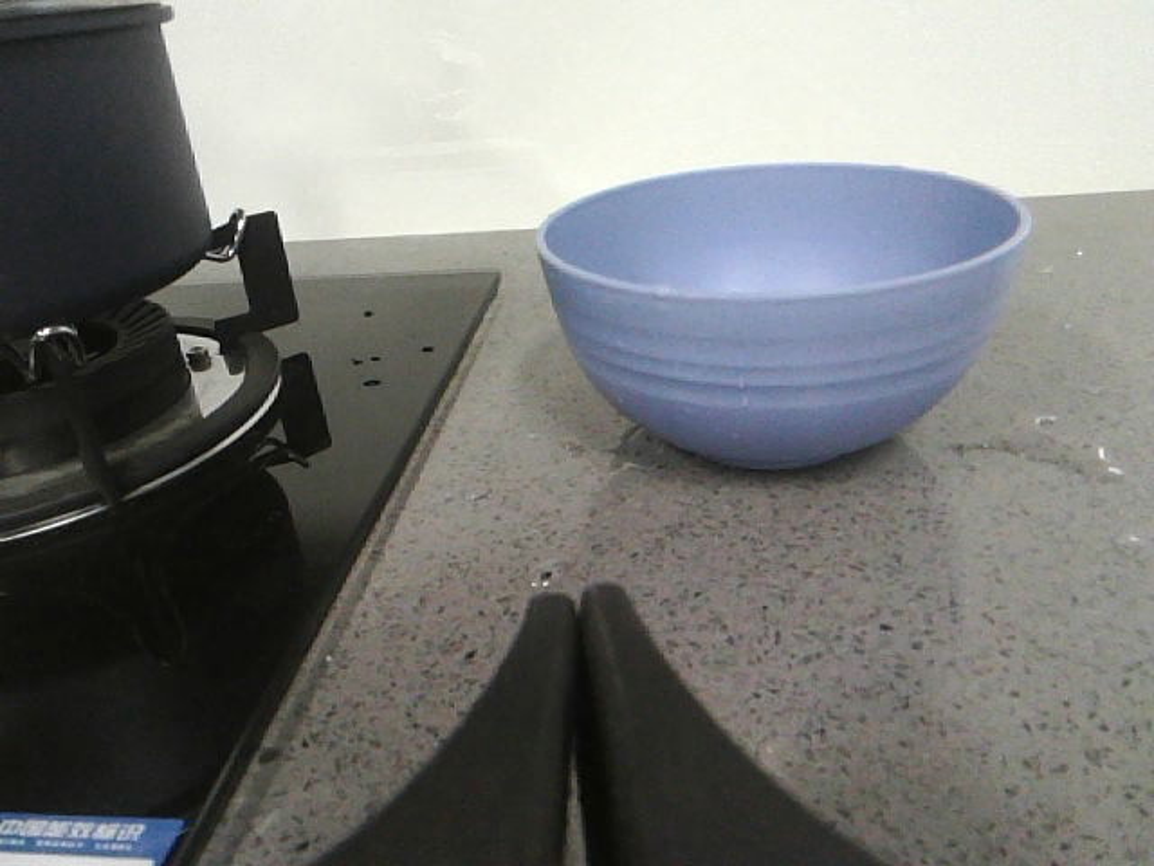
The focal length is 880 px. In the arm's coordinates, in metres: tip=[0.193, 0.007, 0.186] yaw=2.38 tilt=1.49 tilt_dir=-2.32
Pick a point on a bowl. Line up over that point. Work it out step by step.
Bowl: at (776, 316)
Going straight down, the gripper lands: below the image
Offset right in the image ~ 0.049 m
Offset up in the image ~ 0.114 m
Image right, in the arm's axes = (cos(yaw), sin(yaw)) = (cos(2.38), sin(2.38)) = (-0.724, 0.690)
Image up, in the arm's axes = (-sin(yaw), cos(yaw)) = (-0.690, -0.724)
Move = offset right * image right + offset up * image up = 0.049 * (-0.724, 0.690) + 0.114 * (-0.690, -0.724) = (-0.114, -0.049) m
Target = tip + move = (0.193, 0.007) + (-0.114, -0.049) = (0.079, -0.042) m
Length of the move = sqrt((-0.114)**2 + (-0.049)**2) = 0.124 m
Lined up to begin with (within 0.02 m)? 0.124 >= 0.02, so no
